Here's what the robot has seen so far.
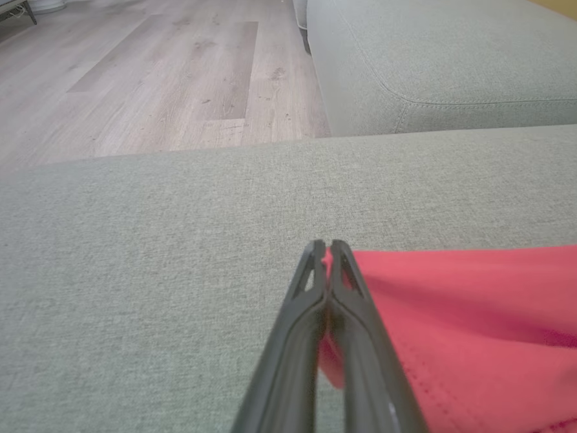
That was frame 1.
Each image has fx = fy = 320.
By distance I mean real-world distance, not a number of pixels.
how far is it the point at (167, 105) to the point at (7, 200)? 1.023 meters
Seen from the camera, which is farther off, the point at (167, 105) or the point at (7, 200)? The point at (167, 105)
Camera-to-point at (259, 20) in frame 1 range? 1.945 meters
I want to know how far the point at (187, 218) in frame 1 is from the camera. 0.215 meters
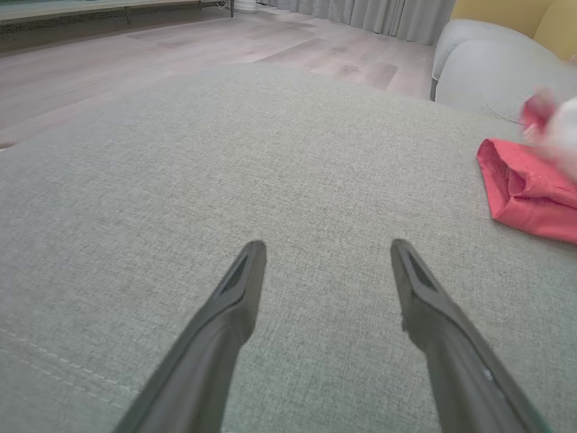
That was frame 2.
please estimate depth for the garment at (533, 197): 0.193 meters
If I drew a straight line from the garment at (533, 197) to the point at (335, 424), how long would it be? 0.188 meters
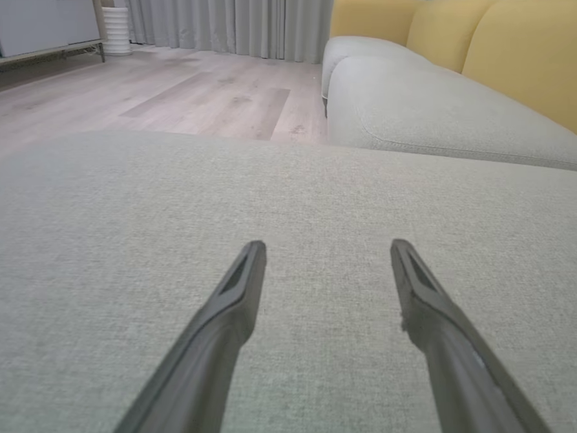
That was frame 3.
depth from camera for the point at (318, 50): 3.263 meters
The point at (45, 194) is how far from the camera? 0.280 meters
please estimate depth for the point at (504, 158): 0.549 meters
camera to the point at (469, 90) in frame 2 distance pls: 0.742 meters
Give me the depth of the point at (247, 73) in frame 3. 2.584 meters
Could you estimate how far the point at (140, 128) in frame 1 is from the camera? 1.082 meters
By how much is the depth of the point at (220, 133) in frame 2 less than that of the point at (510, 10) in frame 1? 0.316 meters
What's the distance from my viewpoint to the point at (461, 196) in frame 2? 0.224 meters
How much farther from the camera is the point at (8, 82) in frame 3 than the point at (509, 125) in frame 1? 1.515 meters
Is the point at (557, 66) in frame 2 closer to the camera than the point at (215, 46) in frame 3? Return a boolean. True
